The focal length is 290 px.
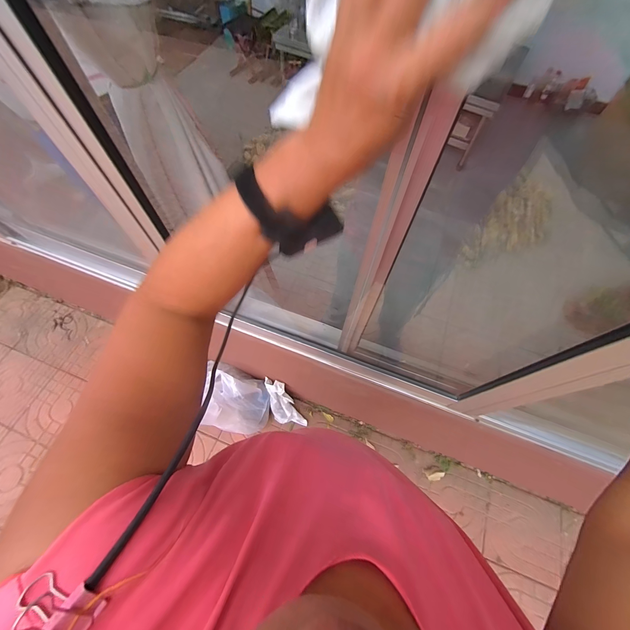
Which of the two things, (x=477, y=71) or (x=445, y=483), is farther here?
(x=445, y=483)

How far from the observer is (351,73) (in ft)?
0.57

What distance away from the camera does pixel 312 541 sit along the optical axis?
19.7 cm

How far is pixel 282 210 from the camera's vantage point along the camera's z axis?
24.0 centimetres

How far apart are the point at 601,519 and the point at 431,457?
1.14 meters

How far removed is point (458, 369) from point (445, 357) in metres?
0.08

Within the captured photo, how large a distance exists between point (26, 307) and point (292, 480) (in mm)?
1902

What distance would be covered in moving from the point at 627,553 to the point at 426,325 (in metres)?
1.39

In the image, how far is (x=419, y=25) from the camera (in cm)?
16.4

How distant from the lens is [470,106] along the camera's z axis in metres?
1.63

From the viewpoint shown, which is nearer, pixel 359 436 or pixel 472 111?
pixel 359 436

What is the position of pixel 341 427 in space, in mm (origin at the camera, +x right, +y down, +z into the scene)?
(119, 513, 1302)

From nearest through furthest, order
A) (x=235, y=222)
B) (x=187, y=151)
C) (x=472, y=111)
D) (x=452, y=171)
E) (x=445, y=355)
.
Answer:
(x=235, y=222)
(x=187, y=151)
(x=445, y=355)
(x=472, y=111)
(x=452, y=171)

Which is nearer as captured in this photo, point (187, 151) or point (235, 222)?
point (235, 222)

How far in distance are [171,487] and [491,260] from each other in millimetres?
2012

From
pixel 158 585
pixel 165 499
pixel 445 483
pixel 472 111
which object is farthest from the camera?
pixel 472 111

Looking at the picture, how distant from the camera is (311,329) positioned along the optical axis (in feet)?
4.32

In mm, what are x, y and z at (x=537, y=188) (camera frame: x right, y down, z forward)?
(1501, -852, 1926)

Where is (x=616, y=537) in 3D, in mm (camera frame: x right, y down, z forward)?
(236, 174, 223)

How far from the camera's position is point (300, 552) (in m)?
0.19

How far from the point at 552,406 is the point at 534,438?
0.11 meters

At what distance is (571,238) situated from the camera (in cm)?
174.1

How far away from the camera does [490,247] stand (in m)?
1.75
